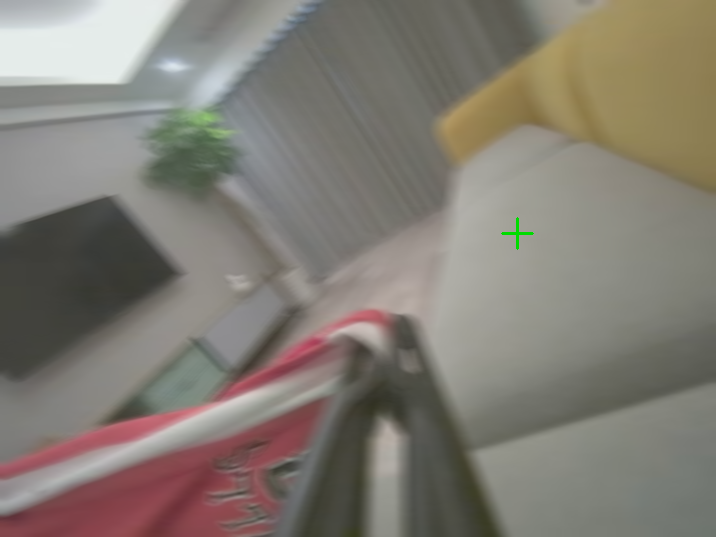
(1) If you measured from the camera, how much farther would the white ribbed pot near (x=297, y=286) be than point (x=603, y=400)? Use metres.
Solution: It's 3.03 m farther away.
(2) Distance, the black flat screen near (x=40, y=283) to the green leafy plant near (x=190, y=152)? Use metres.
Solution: Close to 1.49 m.
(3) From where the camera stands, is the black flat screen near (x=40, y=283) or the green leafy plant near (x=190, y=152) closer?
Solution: The black flat screen is in front.
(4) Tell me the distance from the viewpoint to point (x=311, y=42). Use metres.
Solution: I'd estimate 3.34 m.
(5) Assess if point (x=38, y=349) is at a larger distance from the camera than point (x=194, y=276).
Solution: no
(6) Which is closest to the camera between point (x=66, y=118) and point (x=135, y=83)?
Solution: Point (x=66, y=118) is in front.
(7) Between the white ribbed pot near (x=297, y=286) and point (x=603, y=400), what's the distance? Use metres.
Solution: Around 3.15 m, point to point.
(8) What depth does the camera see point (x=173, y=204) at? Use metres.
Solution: The camera is 3.09 m from point (x=173, y=204).
